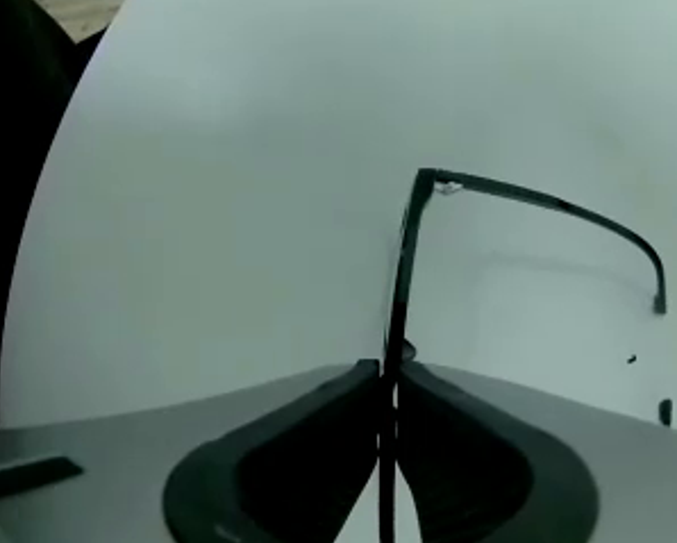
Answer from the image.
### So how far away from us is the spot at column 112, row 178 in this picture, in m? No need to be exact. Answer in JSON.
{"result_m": 0.16}

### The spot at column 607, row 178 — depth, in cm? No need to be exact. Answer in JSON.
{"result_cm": 15}

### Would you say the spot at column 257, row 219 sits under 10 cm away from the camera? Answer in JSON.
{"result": false}

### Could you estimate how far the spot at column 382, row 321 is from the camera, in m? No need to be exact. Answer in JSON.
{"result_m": 0.15}

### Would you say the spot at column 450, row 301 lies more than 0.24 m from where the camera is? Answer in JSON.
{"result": false}

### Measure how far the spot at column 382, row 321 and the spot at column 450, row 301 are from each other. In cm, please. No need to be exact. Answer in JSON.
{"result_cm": 3}

